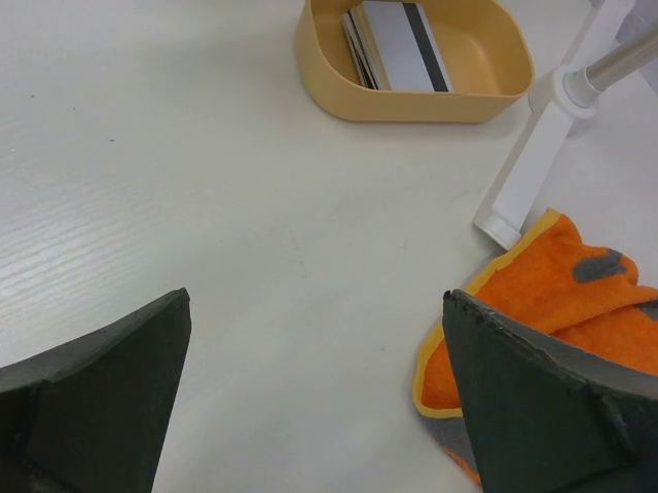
the tan oval shallow dish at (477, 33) separation from fingertips: 13.6 inches
remaining stroke from the fingertips to the orange patterned cloth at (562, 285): 4.1 inches
the orange patterned cloth lateral offset from the fingertips: 7.2 inches to the right
